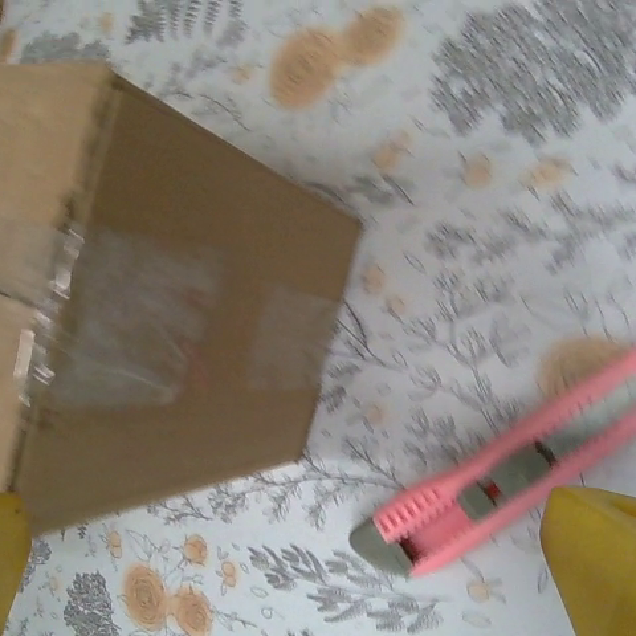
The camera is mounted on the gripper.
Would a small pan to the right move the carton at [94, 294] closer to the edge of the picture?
yes
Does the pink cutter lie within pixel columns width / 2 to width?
yes
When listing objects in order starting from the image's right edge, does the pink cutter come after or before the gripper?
before
